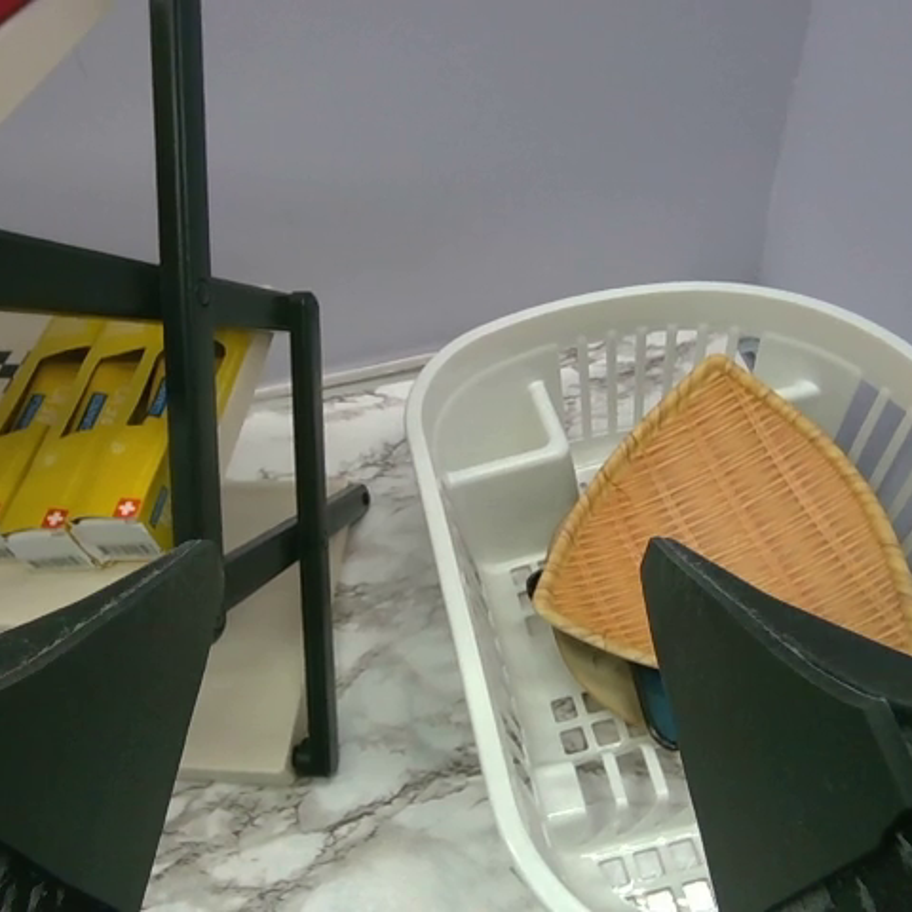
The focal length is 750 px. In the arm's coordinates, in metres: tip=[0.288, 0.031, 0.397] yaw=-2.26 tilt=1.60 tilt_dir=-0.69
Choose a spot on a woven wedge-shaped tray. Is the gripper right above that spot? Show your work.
Woven wedge-shaped tray: at (740, 494)
Where the gripper would land: (519, 847)
Gap right in the picture ≈ 0.160 m
Gap up in the picture ≈ 0.237 m
Picture right, in the arm's axes = (cos(yaw), sin(yaw)) = (cos(-2.26), sin(-2.26)) = (-0.636, -0.772)
Picture up, in the arm's axes = (-sin(yaw), cos(yaw)) = (0.772, -0.636)
Move = gap right * picture right + gap up * picture up = 0.160 * (-0.636, -0.772) + 0.237 * (0.772, -0.636) = (0.081, -0.274) m
Goal = tip + move = (0.288, 0.031) + (0.081, -0.274) = (0.369, -0.243) m
Length of the move = sqrt(0.081^2 + (-0.274)^2) = 0.286 m
Lined up (within 0.02 m)? 0.286 >= 0.02, so no
